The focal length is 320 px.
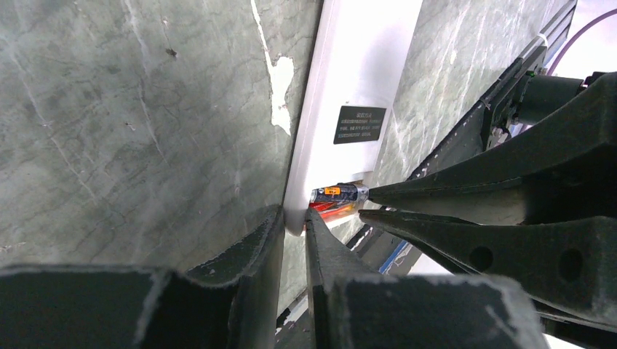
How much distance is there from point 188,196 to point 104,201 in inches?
1.07

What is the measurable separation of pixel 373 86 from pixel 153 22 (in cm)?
9.3

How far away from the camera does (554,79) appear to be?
0.371 meters

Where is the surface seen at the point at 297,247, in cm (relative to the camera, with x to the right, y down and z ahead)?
(-0.6, 4.0, 17.5)

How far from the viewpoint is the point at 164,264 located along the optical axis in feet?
0.383

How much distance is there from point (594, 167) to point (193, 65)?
118 mm

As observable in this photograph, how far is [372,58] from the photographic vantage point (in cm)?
13.7

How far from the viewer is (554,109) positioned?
1.195 feet

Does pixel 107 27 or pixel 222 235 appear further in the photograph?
pixel 222 235

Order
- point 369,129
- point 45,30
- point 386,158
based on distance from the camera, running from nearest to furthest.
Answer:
1. point 45,30
2. point 369,129
3. point 386,158

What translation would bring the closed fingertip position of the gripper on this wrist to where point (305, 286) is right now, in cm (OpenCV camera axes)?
(0.5, 5.2, 4.7)

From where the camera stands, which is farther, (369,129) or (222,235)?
(369,129)

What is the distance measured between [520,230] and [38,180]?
0.135 metres

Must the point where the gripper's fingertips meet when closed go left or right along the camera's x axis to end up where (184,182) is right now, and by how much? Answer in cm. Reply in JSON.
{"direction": "left", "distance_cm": 3.8}

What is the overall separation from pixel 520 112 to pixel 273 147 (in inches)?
15.37

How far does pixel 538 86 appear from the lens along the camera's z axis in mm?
377

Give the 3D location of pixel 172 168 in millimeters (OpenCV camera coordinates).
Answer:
(-46, -3, 107)

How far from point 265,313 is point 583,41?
0.735 metres

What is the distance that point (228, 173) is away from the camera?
0.410ft

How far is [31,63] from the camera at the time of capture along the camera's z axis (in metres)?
0.073

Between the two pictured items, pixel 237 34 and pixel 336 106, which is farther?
pixel 336 106

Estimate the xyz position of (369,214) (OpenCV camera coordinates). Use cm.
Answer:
(3.2, 2.0, 16.4)

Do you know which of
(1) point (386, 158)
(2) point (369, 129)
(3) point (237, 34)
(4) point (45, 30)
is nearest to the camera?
(4) point (45, 30)

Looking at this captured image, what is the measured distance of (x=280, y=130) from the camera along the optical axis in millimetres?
137

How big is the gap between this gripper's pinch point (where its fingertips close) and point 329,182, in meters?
0.022

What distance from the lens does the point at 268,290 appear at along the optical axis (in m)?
0.090

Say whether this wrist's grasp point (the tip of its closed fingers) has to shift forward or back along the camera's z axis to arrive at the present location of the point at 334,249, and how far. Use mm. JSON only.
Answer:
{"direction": "back", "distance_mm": 57}
